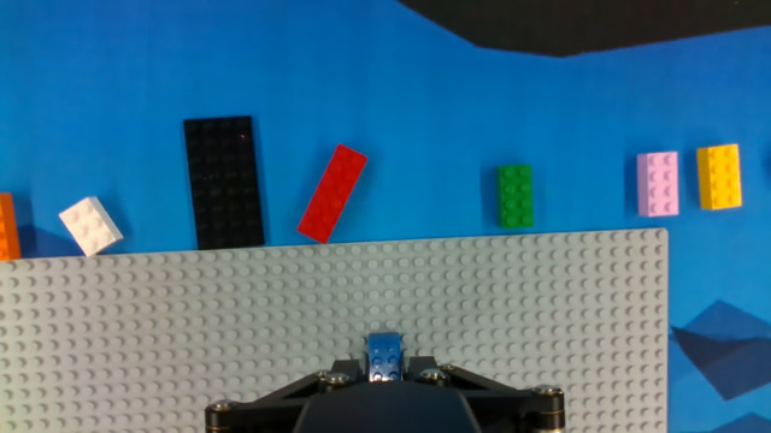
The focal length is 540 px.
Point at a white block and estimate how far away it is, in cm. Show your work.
Position in the image: (87, 220)
Endpoints: (76, 204), (105, 247)
Size in pixels = sqrt((105 - 76)^2 + (247 - 204)^2) = 52 px
Actual size ≈ 2.4 cm
Depth = focal length * actual size / size in pixels = 540 * 2.4 / 52 = 24.9 cm
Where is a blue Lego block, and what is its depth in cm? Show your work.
Position in the image: (383, 342)
Endpoints: (369, 357), (402, 356)
Size in pixels = sqrt((402 - 369)^2 + (357 - 356)^2) = 33 px
Actual size ≈ 1.6 cm
Depth = focal length * actual size / size in pixels = 540 * 1.6 / 33 = 26.2 cm
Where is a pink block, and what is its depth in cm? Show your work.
Position in the image: (657, 164)
Endpoints: (657, 153), (657, 215)
Size in pixels = 215 - 153 = 62 px
Actual size ≈ 3.2 cm
Depth = focal length * actual size / size in pixels = 540 * 3.2 / 62 = 27.9 cm
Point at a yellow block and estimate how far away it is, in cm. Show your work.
Position in the image: (716, 158)
Endpoints: (716, 145), (722, 208)
Size in pixels = sqrt((722 - 716)^2 + (208 - 145)^2) = 63 px
Actual size ≈ 3.2 cm
Depth = focal length * actual size / size in pixels = 540 * 3.2 / 63 = 27.4 cm
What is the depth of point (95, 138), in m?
0.264
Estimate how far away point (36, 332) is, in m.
0.265
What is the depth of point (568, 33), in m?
0.276
